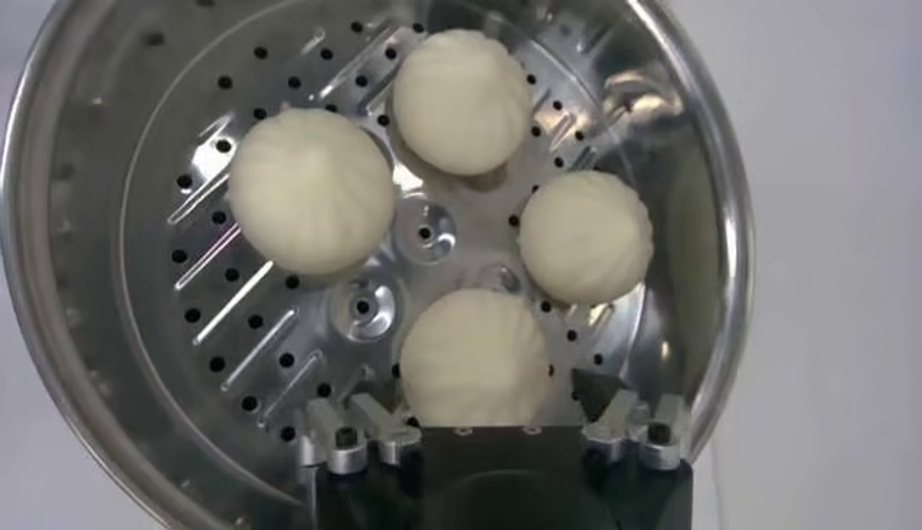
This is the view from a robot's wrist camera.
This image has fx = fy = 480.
width (the steamed baozi) = 7 cm
depth to the steamed baozi = 20 cm
